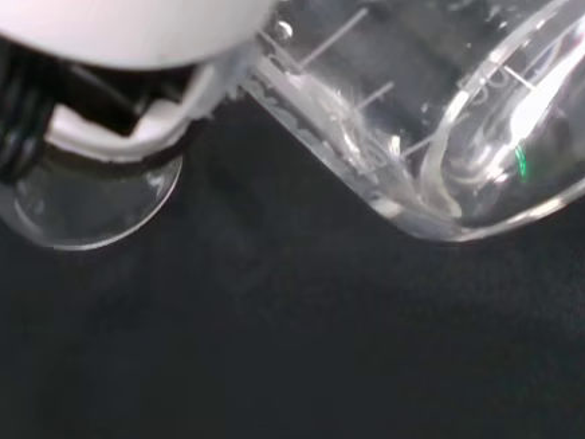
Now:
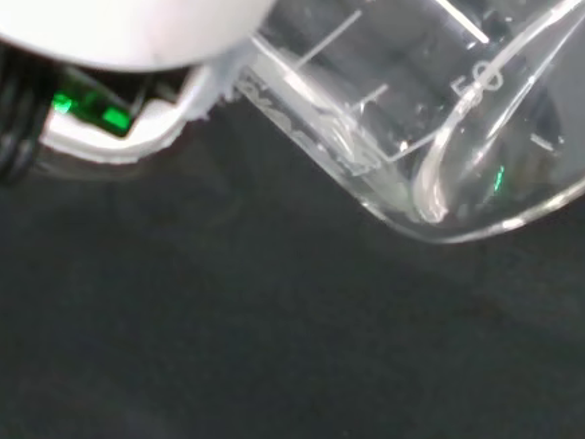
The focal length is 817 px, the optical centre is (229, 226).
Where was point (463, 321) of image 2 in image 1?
[518, 344]
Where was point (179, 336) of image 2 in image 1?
[216, 399]
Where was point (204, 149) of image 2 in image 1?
[225, 215]
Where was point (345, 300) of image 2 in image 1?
[385, 339]
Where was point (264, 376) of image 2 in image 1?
[309, 429]
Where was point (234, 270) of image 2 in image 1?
[266, 325]
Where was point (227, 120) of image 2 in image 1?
[244, 184]
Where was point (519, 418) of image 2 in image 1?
out of view
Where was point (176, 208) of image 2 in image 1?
[203, 274]
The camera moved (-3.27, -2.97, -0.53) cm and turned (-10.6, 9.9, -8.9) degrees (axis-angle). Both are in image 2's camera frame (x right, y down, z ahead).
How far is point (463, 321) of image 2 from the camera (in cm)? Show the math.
Match in image 1: (518, 344)
Lens distortion: small
Without the rotation = (518, 344) rotated by (10.6, -9.9, 8.9) degrees = (356, 221)
Parallax in x = 356 - 463 = -107 px
Pixels from centre = 356 - 229 = 127 px
Depth = (focal length · move right - pixels from centre · move ahead) / parallax = (817 · (-3.27) - 127 · (-0.53)) / (-107) = (-2671.59 - (-67.31)) / (-107) = -2604.28 / (-107) = 24.3 cm
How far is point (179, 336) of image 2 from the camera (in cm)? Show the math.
Match in image 1: (216, 399)
Lens distortion: small
Without the rotation = (216, 399) rotated by (10.6, -9.9, 8.9) degrees = (60, 232)
Parallax in x = 60 - 179 = -119 px
Pixels from centre = 60 - 229 = -169 px
Depth = (focal length · move right - pixels from centre · move ahead) / parallax = (817 · (-3.27) - (-169) · (-0.53)) / (-119) = (-2671.59 - 89.57) / (-119) = -2761.16 / (-119) = 23.2 cm
